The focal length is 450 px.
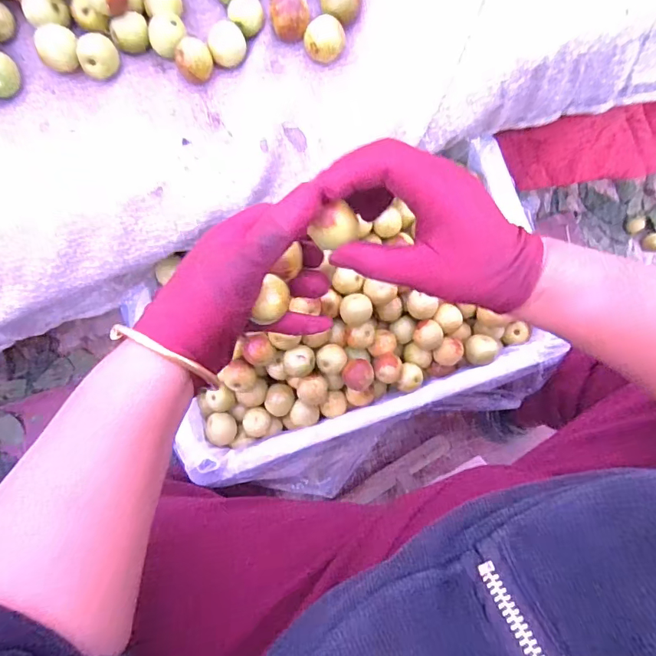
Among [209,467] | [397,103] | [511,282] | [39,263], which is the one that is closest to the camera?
[511,282]

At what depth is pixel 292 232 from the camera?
240 millimetres

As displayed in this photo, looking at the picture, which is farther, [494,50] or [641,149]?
[641,149]

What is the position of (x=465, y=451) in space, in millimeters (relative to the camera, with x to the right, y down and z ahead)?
(213, 192, 691)

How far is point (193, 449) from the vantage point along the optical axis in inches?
17.42

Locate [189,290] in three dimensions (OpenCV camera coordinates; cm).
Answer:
(-7.3, -2.0, 23.4)

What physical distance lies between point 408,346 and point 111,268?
11.45 inches

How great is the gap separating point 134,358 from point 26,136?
269 mm

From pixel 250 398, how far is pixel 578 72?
17.40 inches

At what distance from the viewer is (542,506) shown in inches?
6.85

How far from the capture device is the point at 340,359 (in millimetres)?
439

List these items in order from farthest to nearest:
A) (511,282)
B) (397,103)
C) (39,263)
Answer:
1. (397,103)
2. (39,263)
3. (511,282)

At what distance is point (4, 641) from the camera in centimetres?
15.9

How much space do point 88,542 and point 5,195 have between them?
0.945 feet

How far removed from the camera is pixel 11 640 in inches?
6.32

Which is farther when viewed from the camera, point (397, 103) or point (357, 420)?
point (357, 420)

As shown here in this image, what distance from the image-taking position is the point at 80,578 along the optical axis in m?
0.184

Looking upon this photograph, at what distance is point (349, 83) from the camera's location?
386 millimetres

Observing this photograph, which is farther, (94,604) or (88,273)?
(88,273)

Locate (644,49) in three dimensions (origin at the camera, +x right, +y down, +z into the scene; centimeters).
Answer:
(29.3, -25.8, 41.3)

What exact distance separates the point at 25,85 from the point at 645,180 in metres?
0.908

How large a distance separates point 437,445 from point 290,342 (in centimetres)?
34.4

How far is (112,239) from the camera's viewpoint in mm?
351
